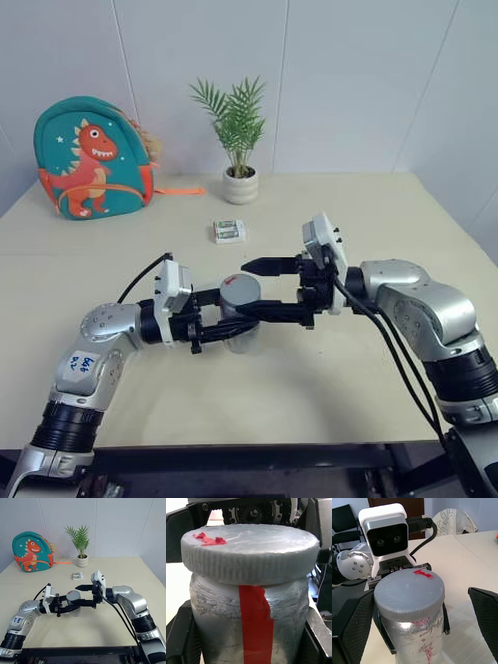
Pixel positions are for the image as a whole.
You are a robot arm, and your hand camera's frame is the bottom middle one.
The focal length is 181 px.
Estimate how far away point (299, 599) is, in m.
0.061
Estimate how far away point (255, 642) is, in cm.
6.2
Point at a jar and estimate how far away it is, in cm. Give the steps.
Pixel: (249, 649)
Edges: (193, 611), (306, 611)
Size in the image = 306 − 193 = 113 px
True size ≈ 4.2 cm
Distance = focal length × true size ÷ size in the image = 181 × 4.2 ÷ 113 = 6.7 cm
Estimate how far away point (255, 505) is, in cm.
12.7
